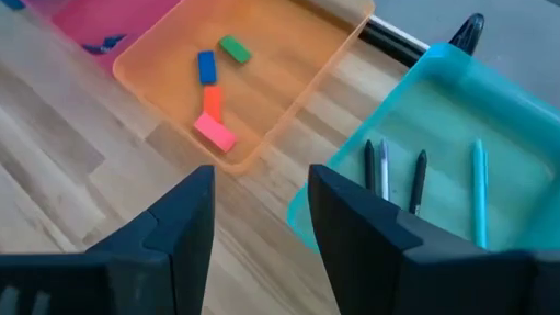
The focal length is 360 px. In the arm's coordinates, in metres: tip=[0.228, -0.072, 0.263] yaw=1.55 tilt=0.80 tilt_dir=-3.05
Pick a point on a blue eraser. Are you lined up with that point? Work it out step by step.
Blue eraser: at (207, 57)
Going straight down, the gripper lands at: (273, 253)
Offset right in the image ≈ -0.073 m
Offset up in the image ≈ 0.235 m
Image right, in the arm's axes = (cos(yaw), sin(yaw)) = (cos(1.55), sin(1.55)) = (0.021, 1.000)
Image up, in the arm's axes = (-sin(yaw), cos(yaw)) = (-1.000, 0.021)
Move = offset right × image right + offset up × image up = -0.073 × (0.021, 1.000) + 0.235 × (-1.000, 0.021) = (-0.237, -0.068) m
Goal = tip + move = (0.228, -0.072) + (-0.237, -0.068) = (-0.009, -0.140) m
Length of the move = √((-0.237)² + (-0.068)²) = 0.247 m
Lined up (within 0.02 m)? 0.247 ≥ 0.02, so no
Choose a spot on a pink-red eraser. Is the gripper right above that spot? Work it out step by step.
Pink-red eraser: at (207, 126)
Going straight down, the gripper lands at: (273, 253)
Offset right in the image ≈ -0.070 m
Offset up in the image ≈ 0.136 m
Image right, in the arm's axes = (cos(yaw), sin(yaw)) = (cos(1.55), sin(1.55)) = (0.021, 1.000)
Image up, in the arm's axes = (-sin(yaw), cos(yaw)) = (-1.000, 0.021)
Move = offset right × image right + offset up × image up = -0.070 × (0.021, 1.000) + 0.136 × (-1.000, 0.021) = (-0.137, -0.067) m
Goal = tip + move = (0.228, -0.072) + (-0.137, -0.067) = (0.091, -0.139) m
Length of the move = √((-0.137)² + (-0.067)²) = 0.153 m
Lined up (within 0.02 m)? 0.153 ≥ 0.02, so no
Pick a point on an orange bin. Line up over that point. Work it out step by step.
Orange bin: at (267, 1)
Going straight down, the gripper lands at: (273, 253)
Offset right in the image ≈ 0.007 m
Offset up in the image ≈ 0.329 m
Image right, in the arm's axes = (cos(yaw), sin(yaw)) = (cos(1.55), sin(1.55)) = (0.021, 1.000)
Image up, in the arm's axes = (-sin(yaw), cos(yaw)) = (-1.000, 0.021)
Move = offset right × image right + offset up × image up = 0.007 × (0.021, 1.000) + 0.329 × (-1.000, 0.021) = (-0.329, 0.014) m
Goal = tip + move = (0.228, -0.072) + (-0.329, 0.014) = (-0.101, -0.058) m
Length of the move = √((-0.329)² + 0.014²) = 0.329 m
Lined up before the move (within 0.02 m)? 0.329 ≥ 0.02, so no
